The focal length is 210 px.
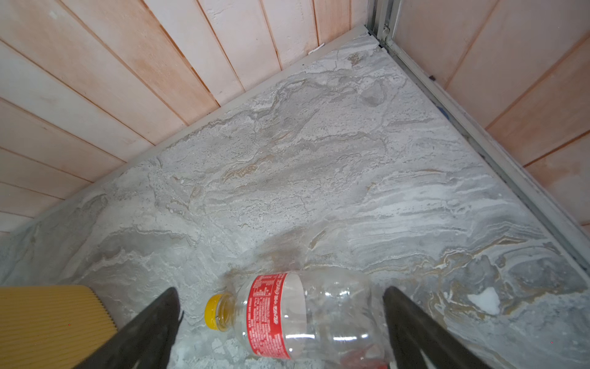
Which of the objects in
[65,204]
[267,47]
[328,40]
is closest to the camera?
[267,47]

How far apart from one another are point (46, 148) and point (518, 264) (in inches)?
22.72

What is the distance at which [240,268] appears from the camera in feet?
0.79

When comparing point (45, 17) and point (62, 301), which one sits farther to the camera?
point (62, 301)

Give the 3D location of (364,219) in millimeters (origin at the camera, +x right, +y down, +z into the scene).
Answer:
(87, 37, 219)

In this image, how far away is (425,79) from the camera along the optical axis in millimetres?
298

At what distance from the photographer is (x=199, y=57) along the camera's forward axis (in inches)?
11.16

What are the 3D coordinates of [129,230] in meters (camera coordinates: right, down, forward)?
(-0.226, 0.067, 0.303)

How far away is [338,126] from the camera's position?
262 millimetres

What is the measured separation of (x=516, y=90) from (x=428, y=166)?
0.359 feet

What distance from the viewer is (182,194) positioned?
0.972ft

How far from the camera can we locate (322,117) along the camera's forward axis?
0.892ft

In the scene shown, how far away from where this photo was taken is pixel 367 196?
225mm

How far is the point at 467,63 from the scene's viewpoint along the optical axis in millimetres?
241

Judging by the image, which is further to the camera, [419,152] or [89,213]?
[89,213]

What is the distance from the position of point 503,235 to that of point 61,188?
2.031 ft

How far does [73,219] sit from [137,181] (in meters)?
0.13
